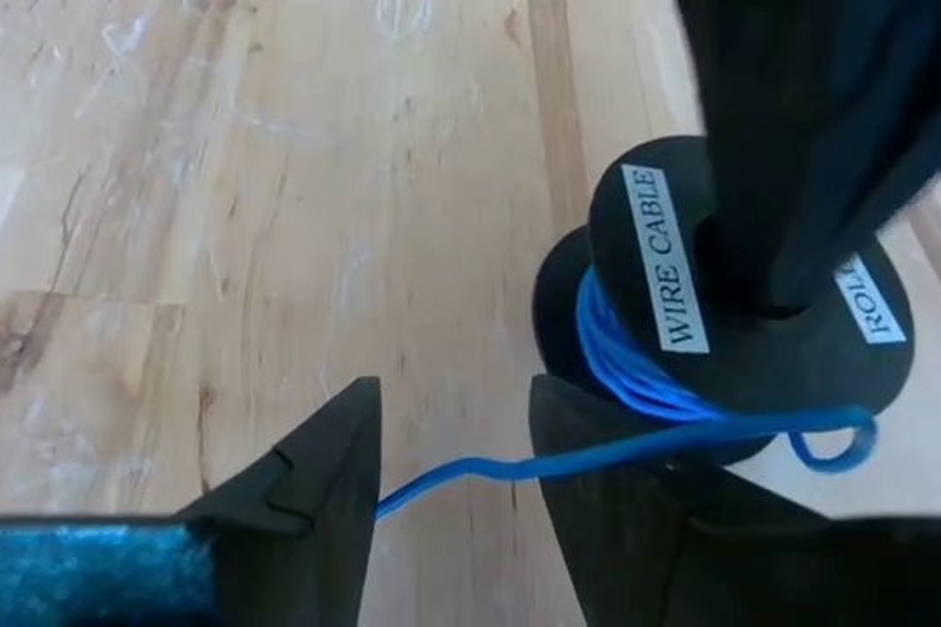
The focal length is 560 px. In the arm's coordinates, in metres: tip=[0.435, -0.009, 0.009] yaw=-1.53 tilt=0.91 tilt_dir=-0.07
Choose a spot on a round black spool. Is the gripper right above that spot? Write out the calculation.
Round black spool: pixel (792, 364)
Going straight down, the gripper lands at: (443, 432)
Error right in the image ≈ 0.057 m
Error up in the image ≈ 0.004 m
Image right, in the arm's axes = (cos(yaw), sin(yaw)) = (cos(-1.53), sin(-1.53)) = (0.041, -0.999)
Image up, in the arm's axes = (-sin(yaw), cos(yaw)) = (0.999, 0.041)
Move = error right × image right + error up × image up = 0.057 × (0.041, -0.999) + 0.004 × (0.999, 0.041) = (0.006, -0.057) m
Goal = tip + move = (0.435, -0.009) + (0.006, -0.057) = (0.441, -0.066) m
Length of the move = √(0.006² + (-0.057)²) = 0.057 m
Lined up (within 0.02 m)? 0.057 ≥ 0.02, so no
